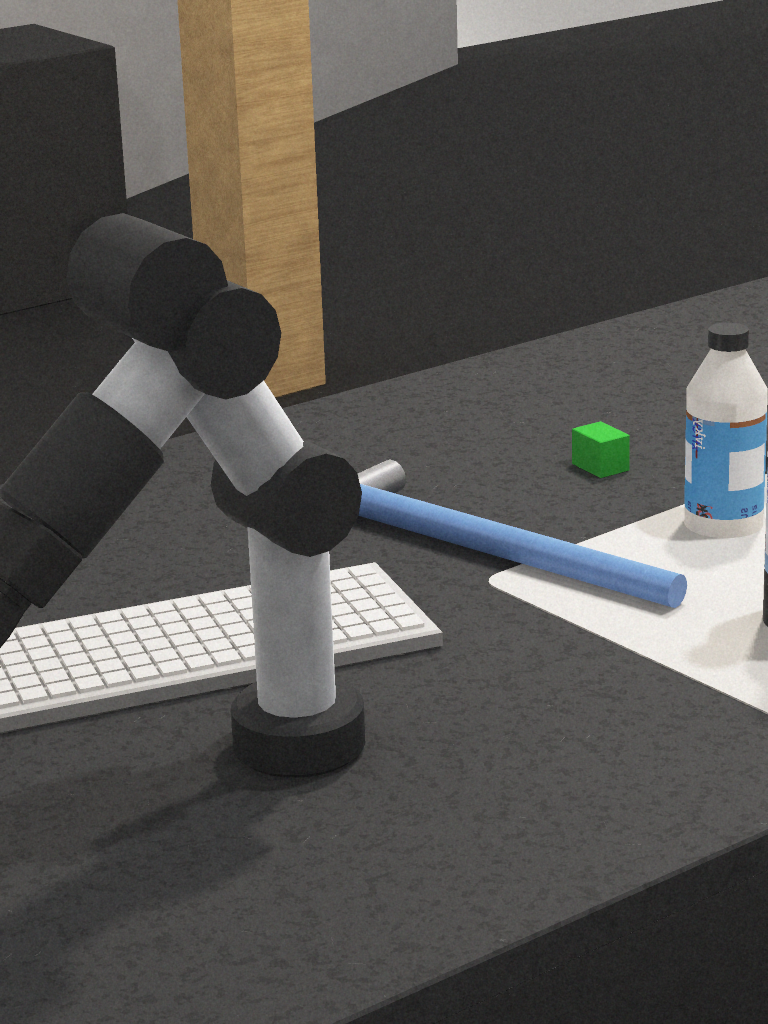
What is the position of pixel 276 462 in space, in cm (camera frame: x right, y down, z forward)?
(-6.3, -2.9, 137.3)

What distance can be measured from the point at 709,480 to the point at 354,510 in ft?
1.434

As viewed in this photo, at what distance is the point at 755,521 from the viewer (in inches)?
69.71

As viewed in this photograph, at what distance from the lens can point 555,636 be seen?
162.1cm

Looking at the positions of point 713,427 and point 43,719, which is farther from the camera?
point 713,427

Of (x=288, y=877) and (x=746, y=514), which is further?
(x=746, y=514)

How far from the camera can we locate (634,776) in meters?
1.434

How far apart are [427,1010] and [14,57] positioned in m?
3.656

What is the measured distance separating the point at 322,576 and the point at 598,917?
0.895ft

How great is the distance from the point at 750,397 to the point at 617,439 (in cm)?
18.1

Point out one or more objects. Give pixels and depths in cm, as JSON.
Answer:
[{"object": "hammer", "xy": [512, 540], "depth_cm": 172.3}]

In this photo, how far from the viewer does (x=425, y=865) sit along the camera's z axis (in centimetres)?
134.5

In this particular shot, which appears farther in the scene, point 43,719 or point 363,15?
point 363,15

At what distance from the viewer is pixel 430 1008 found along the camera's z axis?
1241 millimetres

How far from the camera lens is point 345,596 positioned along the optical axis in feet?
5.425

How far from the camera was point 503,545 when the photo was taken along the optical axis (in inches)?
68.00

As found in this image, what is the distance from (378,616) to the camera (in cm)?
162.1

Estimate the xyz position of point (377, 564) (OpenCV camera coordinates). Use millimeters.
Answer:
(-5, 39, 1716)
